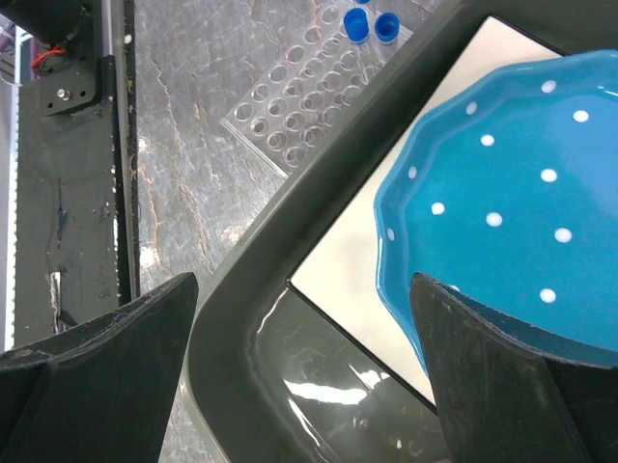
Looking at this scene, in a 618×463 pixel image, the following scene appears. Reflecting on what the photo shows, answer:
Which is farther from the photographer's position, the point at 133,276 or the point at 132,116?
the point at 132,116

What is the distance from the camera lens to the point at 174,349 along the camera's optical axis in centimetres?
12.5

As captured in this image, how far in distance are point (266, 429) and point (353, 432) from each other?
5.7cm

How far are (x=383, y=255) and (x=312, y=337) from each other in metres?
0.10

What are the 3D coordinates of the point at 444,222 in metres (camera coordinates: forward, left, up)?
(0.208, -0.076, 0.006)

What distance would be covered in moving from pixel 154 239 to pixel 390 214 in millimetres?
210

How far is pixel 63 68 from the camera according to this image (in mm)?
374

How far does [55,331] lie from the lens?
327mm

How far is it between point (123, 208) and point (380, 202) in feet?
0.80

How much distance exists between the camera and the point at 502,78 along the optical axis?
0.678 ft

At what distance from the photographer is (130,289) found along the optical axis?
1.059ft

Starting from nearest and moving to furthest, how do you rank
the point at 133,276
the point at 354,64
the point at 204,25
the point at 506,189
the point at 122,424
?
the point at 122,424 → the point at 506,189 → the point at 354,64 → the point at 133,276 → the point at 204,25

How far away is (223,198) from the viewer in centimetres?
30.9

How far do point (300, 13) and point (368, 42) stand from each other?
82 millimetres

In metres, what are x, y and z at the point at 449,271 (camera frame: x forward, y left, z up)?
(0.201, -0.076, -0.021)

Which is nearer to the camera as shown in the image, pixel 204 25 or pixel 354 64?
pixel 354 64

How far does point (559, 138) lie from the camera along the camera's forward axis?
7.96 inches

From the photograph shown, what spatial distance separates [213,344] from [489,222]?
182mm

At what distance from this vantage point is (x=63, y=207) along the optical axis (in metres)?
0.35

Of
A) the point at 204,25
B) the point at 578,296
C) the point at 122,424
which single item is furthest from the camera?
the point at 204,25

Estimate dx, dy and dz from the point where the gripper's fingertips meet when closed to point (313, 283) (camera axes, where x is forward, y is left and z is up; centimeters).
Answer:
(8.3, -0.6, -1.0)

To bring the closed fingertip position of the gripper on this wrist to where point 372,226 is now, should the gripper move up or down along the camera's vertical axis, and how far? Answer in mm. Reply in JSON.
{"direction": "up", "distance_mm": 25}

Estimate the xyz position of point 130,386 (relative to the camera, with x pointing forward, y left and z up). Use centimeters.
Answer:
(9.4, 4.4, -3.9)

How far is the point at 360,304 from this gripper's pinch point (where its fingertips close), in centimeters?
8.7

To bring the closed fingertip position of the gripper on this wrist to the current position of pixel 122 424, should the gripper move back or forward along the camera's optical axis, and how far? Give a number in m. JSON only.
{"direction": "back", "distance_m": 0.059}

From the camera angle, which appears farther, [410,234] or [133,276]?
[133,276]

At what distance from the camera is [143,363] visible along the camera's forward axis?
10.1 cm
